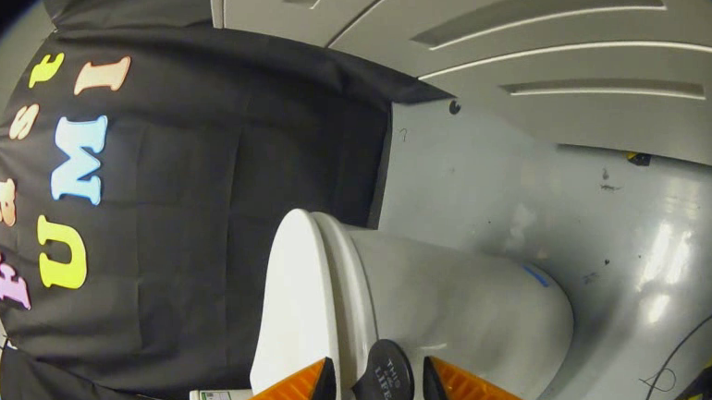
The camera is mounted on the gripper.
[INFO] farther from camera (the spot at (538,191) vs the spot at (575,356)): The spot at (538,191)
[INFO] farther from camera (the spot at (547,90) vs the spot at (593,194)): The spot at (593,194)
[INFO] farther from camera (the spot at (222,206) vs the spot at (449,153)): The spot at (222,206)
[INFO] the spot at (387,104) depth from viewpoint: 120.7 cm
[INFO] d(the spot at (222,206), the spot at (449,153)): 77.7 cm
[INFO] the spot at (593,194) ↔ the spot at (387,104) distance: 93.1 cm
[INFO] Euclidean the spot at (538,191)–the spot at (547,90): 38.0 cm
